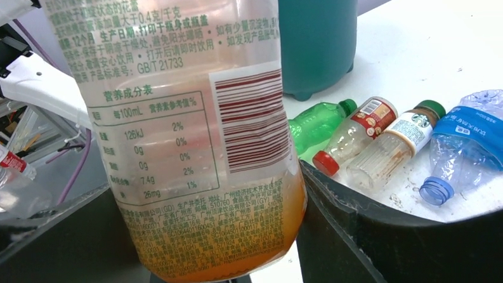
Which side of the image would the blue-labelled bottle at pixel (472, 134) move toward on its way to the green bottle at pixel (317, 127), the left or the right?

left

Tell me if the red-capped bottle at pixel (355, 131) is on the left or right side of the fingertips as seen in the image.

right

